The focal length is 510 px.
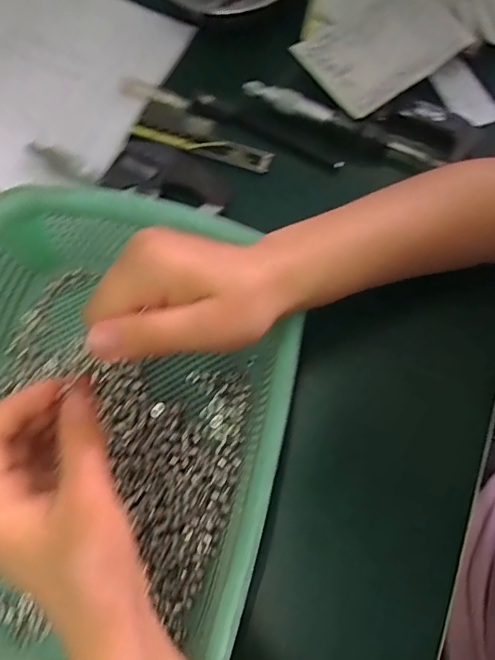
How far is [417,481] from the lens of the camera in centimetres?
43.9

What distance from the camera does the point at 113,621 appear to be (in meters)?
0.209

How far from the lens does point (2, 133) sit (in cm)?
40.8

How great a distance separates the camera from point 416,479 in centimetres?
43.9

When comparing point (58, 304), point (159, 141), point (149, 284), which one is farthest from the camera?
point (159, 141)

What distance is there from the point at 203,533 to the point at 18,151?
12.76 inches

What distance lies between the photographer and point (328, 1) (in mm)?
438

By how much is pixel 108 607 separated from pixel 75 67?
401mm

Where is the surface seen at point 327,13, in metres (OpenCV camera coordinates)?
(0.069, -0.271, 0.435)

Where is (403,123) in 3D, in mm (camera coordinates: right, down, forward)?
(122, -162, 396)

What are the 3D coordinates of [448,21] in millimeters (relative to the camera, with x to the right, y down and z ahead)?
(152, -233, 383)

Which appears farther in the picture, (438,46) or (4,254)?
(438,46)

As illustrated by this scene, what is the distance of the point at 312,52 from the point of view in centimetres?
41.2

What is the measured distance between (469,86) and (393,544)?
15.22 inches

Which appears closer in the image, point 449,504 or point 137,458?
point 137,458

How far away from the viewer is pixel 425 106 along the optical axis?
39.8 cm

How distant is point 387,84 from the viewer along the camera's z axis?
0.391 metres

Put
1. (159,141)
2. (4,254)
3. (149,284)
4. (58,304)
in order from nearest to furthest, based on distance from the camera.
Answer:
(149,284) → (4,254) → (58,304) → (159,141)

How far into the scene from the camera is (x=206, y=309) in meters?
0.231

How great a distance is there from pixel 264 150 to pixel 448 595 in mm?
397

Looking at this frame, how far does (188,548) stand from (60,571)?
13.2cm

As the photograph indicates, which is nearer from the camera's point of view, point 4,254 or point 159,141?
point 4,254

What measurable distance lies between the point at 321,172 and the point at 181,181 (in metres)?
0.111
